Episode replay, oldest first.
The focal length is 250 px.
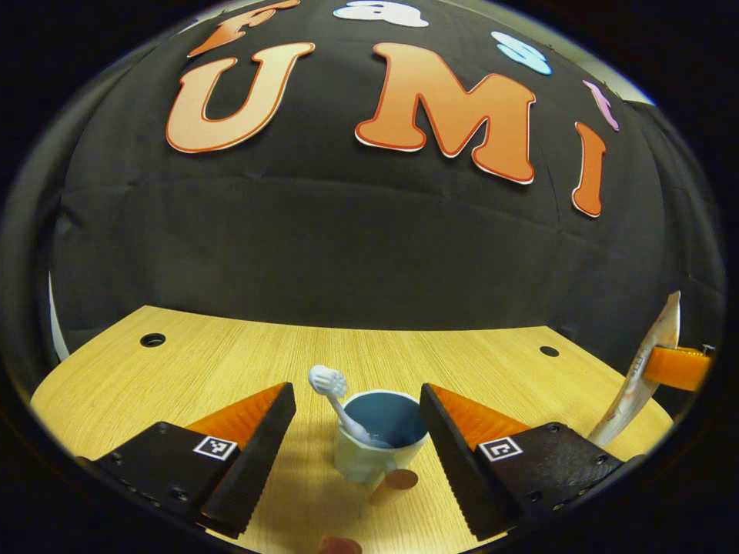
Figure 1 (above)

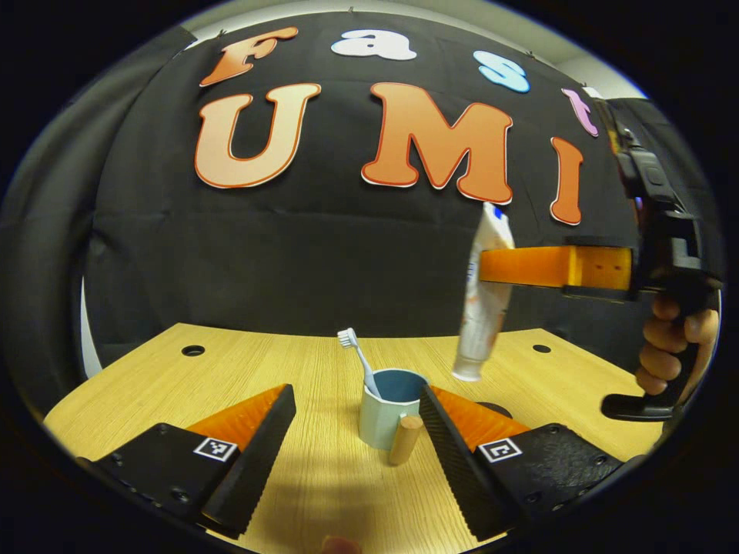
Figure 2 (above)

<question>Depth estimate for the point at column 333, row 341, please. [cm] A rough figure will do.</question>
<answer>59</answer>
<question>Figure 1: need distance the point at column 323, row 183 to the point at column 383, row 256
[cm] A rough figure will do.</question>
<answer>19</answer>
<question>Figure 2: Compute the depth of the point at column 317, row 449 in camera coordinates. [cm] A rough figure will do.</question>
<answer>24</answer>
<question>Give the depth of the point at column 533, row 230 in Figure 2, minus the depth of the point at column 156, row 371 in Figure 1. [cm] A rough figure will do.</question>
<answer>32</answer>
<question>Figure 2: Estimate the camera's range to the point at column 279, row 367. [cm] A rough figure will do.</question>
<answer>45</answer>
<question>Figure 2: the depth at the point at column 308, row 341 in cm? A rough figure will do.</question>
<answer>58</answer>
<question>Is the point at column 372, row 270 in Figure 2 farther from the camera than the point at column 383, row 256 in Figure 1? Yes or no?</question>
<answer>yes</answer>
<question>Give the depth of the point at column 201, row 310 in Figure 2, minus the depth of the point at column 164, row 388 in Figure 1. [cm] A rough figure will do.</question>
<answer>32</answer>
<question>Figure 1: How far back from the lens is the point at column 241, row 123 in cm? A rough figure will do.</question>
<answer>32</answer>
